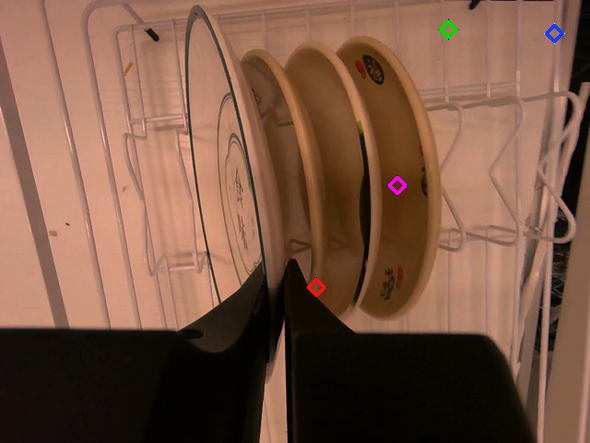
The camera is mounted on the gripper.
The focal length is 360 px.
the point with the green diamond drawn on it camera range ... 259 mm
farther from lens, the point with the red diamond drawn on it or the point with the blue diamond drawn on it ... the point with the blue diamond drawn on it
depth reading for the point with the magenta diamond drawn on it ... 161 mm
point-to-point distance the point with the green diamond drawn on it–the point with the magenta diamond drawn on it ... 171 mm
